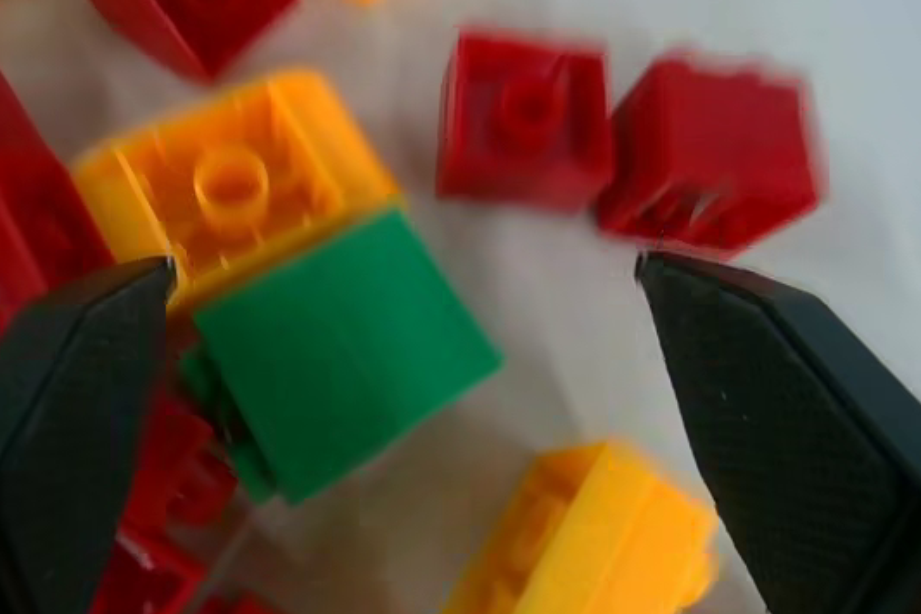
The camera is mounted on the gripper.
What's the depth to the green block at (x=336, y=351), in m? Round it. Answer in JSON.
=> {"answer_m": 0.10}
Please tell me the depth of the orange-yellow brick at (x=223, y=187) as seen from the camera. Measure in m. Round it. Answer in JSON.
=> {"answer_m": 0.12}
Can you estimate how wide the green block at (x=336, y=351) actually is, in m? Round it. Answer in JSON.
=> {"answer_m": 0.04}
